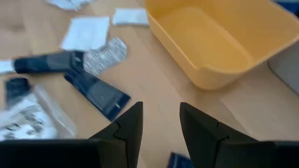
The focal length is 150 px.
Counting only the direction the gripper points, the black-and-white sachet seen at (105, 55) is ahead of the jaw tips by 176mm.
For the arm to point straight at the black-and-white sachet seen at (105, 55), its up/down shift in the gripper's own frame is 6mm up.
The lateral move that lines the hand up with the black-and-white sachet seen at (105, 55) is 89mm to the left.
